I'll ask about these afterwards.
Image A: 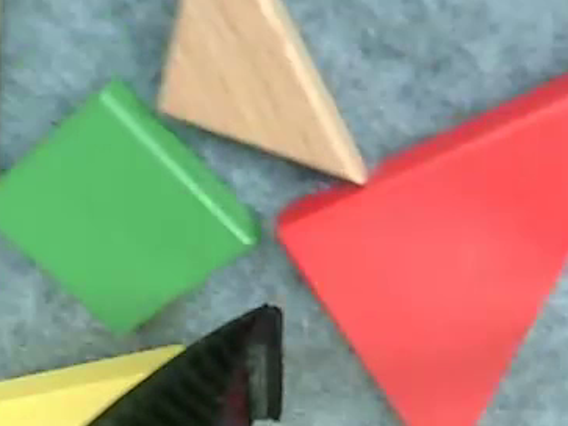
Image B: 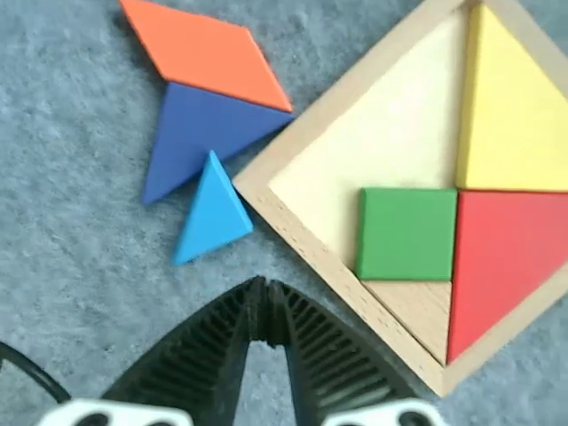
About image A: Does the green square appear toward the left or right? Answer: left
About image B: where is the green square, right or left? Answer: right
